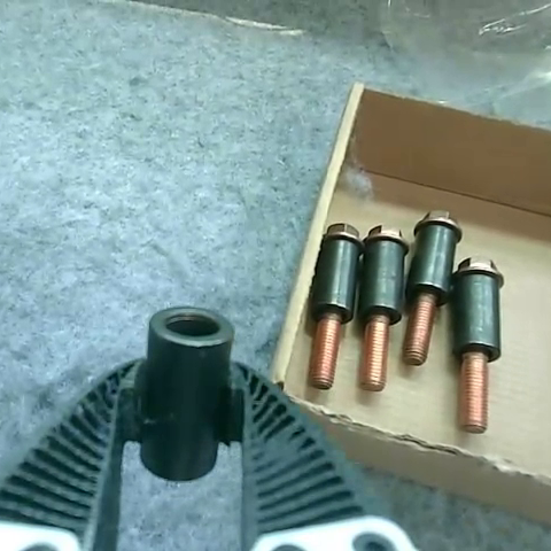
Q: Of the box seen at (451,150) and the black sleeve seen at (189,392), which is a longer way from the camera?
a) the box
b) the black sleeve
A: a) the box
Q: Say how far the black sleeve seen at (189,392) is from the box seen at (451,150).
a) 0.19 m
b) 0.10 m
A: a) 0.19 m
Q: Is the black sleeve seen at (189,392) small enough across to fit a 0.05 m opening?
a) Yes
b) No
A: a) Yes
Q: Next: overall length of the black sleeve seen at (189,392).
a) 0.07 m
b) 0.04 m
A: b) 0.04 m
